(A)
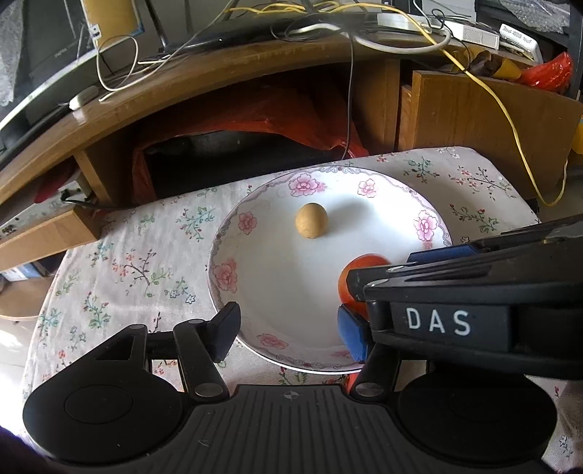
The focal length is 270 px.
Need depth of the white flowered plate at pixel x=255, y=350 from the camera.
About 149 mm.

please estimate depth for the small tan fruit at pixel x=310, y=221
About 216 mm.

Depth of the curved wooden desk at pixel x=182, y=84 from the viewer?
About 215 mm.

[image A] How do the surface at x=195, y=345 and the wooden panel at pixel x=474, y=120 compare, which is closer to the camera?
The surface at x=195, y=345.

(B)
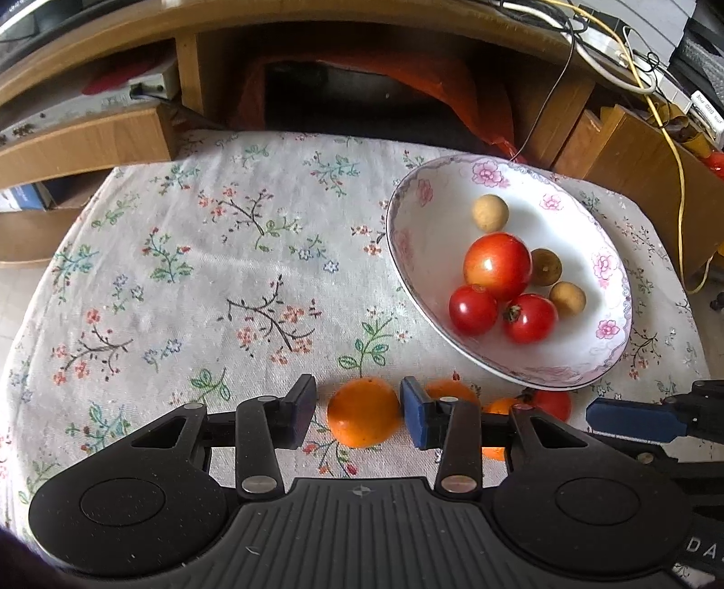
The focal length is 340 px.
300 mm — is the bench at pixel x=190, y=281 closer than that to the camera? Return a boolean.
True

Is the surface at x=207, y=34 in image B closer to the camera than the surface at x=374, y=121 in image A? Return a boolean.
True

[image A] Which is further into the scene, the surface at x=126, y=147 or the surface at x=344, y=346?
The surface at x=126, y=147.

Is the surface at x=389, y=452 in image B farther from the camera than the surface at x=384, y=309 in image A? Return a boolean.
True

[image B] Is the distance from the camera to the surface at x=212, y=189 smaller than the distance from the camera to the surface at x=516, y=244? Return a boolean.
False

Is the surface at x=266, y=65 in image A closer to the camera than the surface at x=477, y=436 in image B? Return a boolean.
False

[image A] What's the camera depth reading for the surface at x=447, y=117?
About 265 mm.

